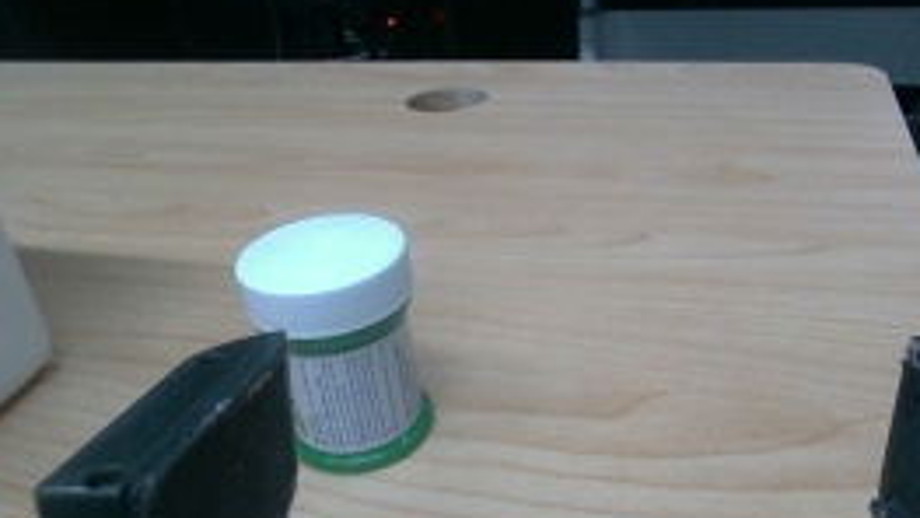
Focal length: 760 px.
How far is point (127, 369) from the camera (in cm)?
24.1
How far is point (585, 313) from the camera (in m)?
0.250
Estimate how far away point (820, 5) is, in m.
1.588
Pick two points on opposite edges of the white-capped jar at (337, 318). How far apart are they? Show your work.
Real span ≈ 6.5 cm
Endpoints: (310, 218), (378, 468)
Span in the image = √((378 − 310)² + (468 − 218)²) = 259 px
